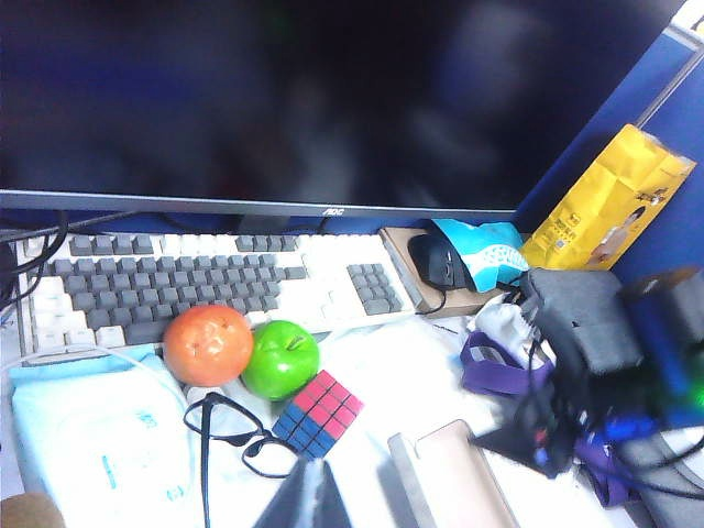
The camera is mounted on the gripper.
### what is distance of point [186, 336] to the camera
17 inches

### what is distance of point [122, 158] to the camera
14 inches

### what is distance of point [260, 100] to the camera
14 inches

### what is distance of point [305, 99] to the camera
15 inches

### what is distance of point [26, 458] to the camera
14 inches

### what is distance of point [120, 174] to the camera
14 inches

